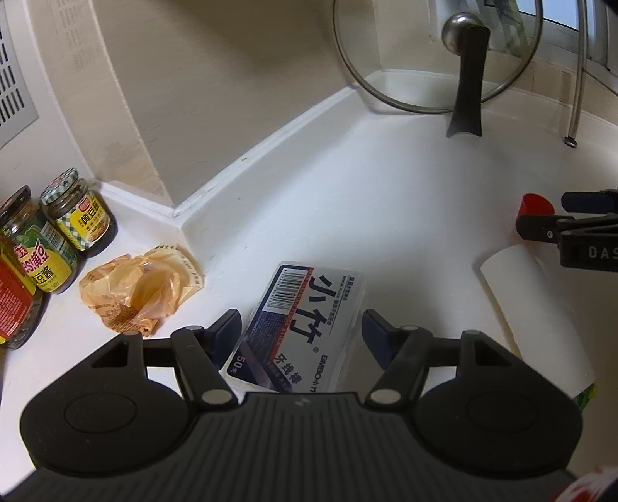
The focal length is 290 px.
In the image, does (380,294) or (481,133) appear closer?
(380,294)

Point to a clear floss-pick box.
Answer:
(305, 328)

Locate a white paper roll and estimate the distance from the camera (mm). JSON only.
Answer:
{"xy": [537, 309], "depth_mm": 126}

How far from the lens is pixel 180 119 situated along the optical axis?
0.598ft

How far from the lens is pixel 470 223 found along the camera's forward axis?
0.725ft

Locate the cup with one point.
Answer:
(535,211)

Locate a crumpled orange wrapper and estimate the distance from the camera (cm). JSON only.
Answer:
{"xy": [139, 294], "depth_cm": 17.6}

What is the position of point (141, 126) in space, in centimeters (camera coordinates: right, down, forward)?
(-10.7, -7.9, 15.9)

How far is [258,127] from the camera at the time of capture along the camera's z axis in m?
0.25

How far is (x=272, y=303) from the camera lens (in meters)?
0.15

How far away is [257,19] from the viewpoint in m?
0.20

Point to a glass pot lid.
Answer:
(437, 54)

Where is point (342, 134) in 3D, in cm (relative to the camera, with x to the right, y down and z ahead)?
(5.4, -14.7, 35.9)

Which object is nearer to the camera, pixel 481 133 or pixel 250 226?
pixel 250 226

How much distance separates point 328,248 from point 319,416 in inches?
7.03

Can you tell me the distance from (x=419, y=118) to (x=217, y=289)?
1.255 feet

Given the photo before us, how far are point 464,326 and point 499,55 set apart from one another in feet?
1.52

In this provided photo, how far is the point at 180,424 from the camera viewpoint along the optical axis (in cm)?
4.9

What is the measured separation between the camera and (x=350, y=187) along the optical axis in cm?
28.3

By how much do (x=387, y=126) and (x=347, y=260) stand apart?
259mm

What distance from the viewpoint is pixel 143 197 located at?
229mm

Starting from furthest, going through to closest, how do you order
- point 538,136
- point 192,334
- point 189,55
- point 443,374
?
point 538,136 → point 189,55 → point 443,374 → point 192,334
